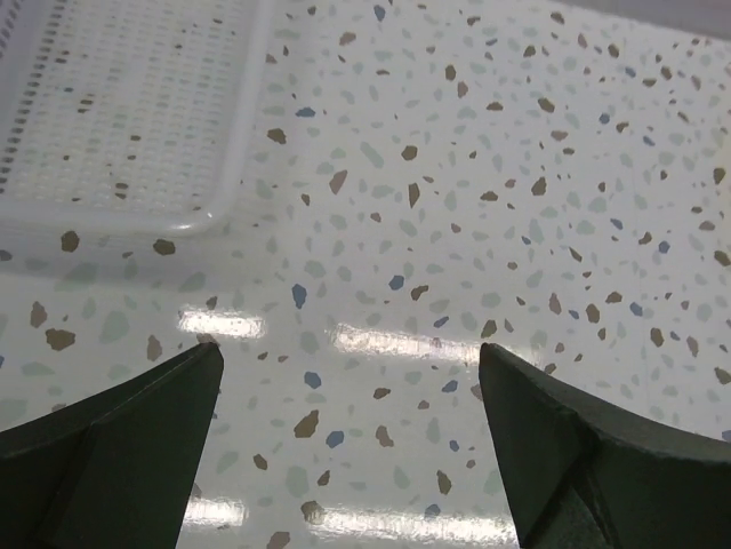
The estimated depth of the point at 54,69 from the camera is 403mm.
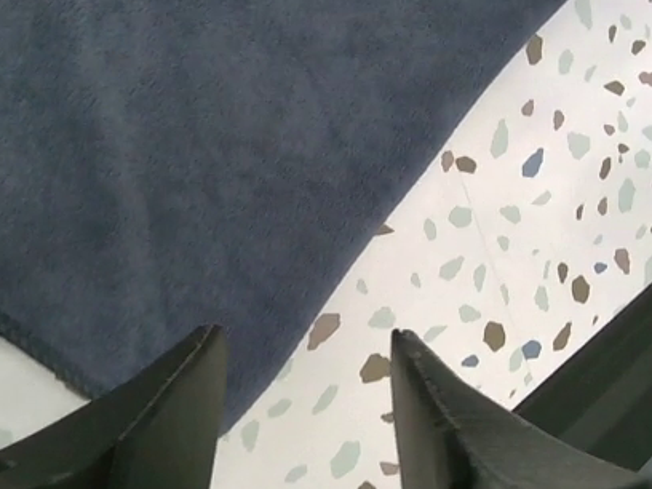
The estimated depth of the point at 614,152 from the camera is 369mm.
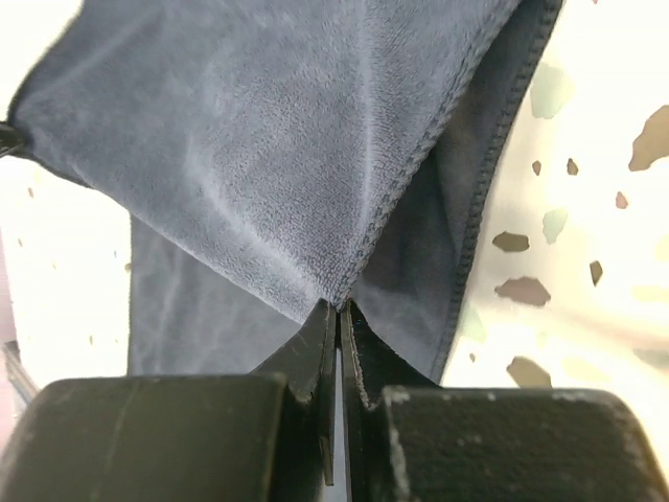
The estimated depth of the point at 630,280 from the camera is 143mm.
